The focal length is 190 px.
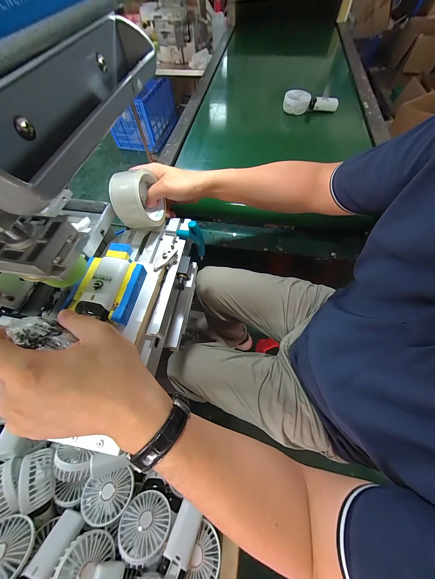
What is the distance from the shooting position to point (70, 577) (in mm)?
301

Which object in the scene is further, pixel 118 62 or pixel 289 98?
pixel 289 98

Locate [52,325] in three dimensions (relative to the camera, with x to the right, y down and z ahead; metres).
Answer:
(-0.171, 0.037, 0.200)

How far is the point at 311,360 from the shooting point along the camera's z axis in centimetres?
38.7

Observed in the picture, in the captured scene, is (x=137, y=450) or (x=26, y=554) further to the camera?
(x=26, y=554)

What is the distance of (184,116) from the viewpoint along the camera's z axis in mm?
708

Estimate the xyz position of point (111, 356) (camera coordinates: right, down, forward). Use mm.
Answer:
(-98, 62, 178)

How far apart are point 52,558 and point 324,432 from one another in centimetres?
51.3

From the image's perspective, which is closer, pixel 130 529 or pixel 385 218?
pixel 385 218

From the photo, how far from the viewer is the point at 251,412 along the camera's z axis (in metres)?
0.417

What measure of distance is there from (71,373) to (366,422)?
301 millimetres

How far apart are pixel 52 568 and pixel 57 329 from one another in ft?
1.412

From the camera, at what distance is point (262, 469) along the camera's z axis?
198mm

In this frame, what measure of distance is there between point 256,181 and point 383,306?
0.990ft

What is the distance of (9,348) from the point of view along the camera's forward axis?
0.509 ft

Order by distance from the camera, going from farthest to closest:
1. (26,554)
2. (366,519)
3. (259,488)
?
1. (26,554)
2. (259,488)
3. (366,519)

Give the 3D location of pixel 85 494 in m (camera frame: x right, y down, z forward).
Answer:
(-0.251, 0.393, 0.369)

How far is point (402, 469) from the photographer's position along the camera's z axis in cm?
17.8

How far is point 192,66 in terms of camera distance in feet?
3.610

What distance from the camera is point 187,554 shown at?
1.084 ft

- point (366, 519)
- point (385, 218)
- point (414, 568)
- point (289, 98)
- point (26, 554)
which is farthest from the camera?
point (289, 98)

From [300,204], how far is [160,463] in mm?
445

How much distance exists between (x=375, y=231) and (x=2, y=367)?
0.421 metres
